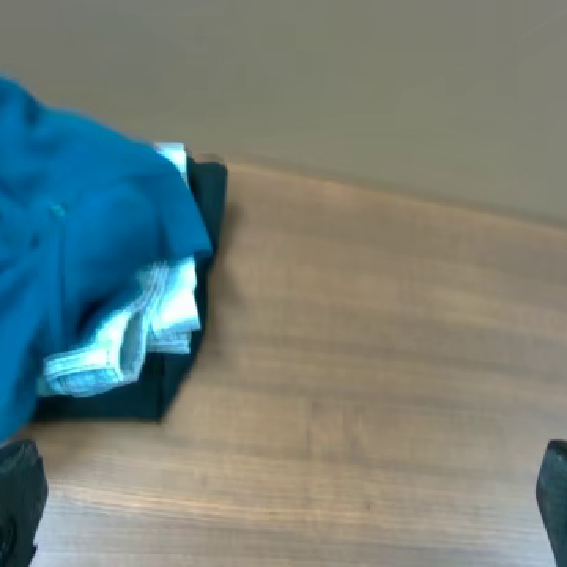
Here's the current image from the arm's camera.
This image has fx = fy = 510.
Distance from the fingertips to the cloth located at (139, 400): 288 millimetres.
